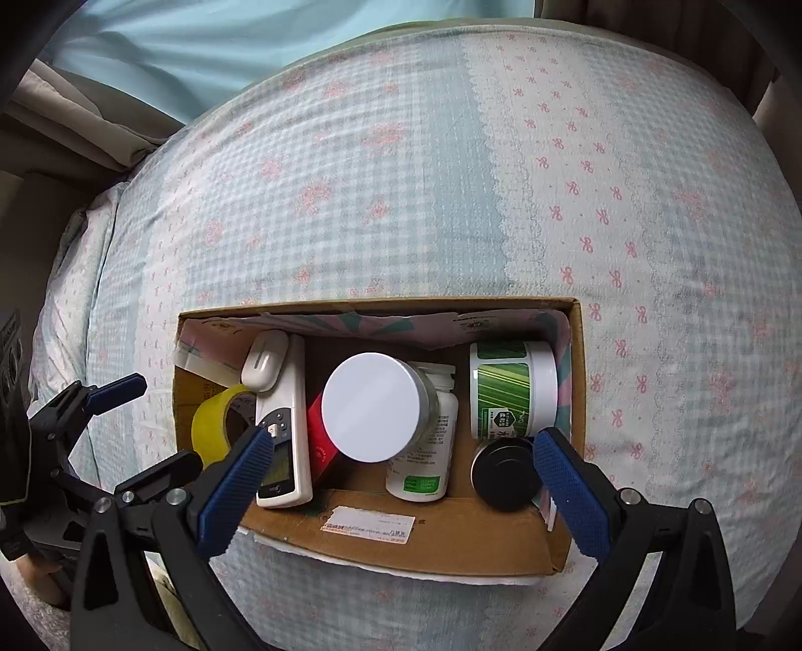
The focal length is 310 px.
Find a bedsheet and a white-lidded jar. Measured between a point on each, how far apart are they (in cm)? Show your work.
Bedsheet: at (488, 161), depth ≈ 25.7 cm
White-lidded jar: at (380, 405), depth ≈ 18.3 cm
Gap across the image ≈ 23.7 cm
Depth gap = 25.7 - 18.3 = 7.4 cm
Total distance = √(gap across the image² + depth gap²) = √(23.7² + 7.4²) = 24.8 cm
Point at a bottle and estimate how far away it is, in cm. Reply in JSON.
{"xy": [416, 473], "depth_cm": 20.9}
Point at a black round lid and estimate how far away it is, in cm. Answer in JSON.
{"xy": [505, 480], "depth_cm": 19.5}
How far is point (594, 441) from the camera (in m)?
0.212
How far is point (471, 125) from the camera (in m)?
0.266
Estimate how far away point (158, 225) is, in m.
0.420
